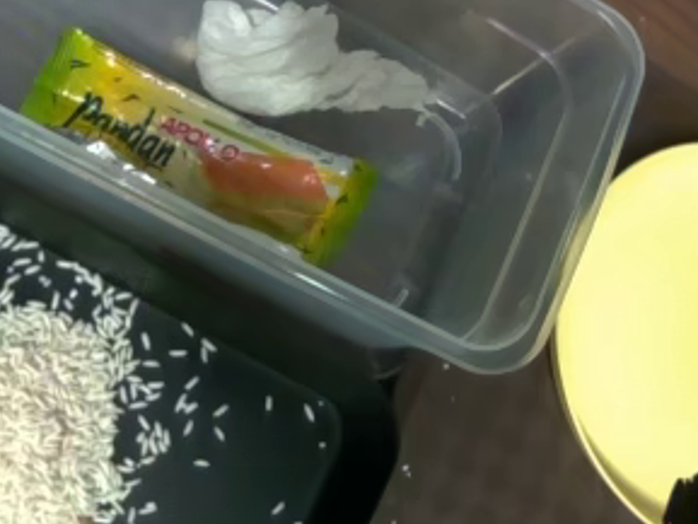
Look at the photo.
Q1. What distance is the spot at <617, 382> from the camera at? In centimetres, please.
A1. 35.4 cm.

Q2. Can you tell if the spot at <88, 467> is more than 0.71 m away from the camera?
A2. Nope.

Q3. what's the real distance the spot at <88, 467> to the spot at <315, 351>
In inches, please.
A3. 3.7 in.

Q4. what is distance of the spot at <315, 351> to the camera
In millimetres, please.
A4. 308 mm.

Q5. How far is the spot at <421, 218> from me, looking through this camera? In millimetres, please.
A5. 338 mm.

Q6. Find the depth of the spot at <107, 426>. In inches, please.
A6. 11.5 in.

